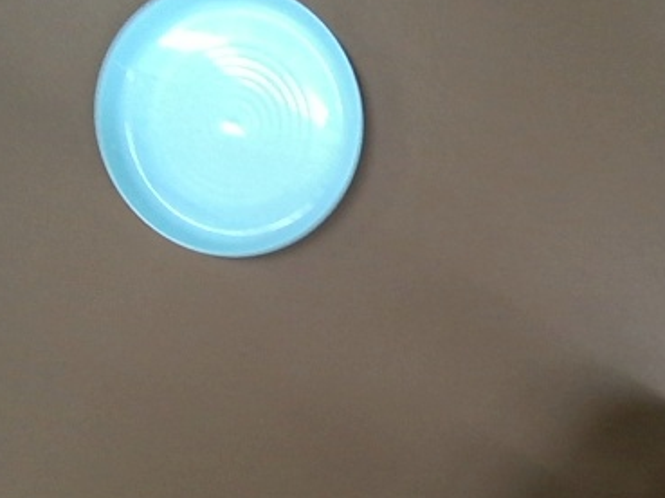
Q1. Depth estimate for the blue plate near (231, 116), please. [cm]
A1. 49

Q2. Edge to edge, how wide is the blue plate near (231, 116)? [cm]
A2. 19

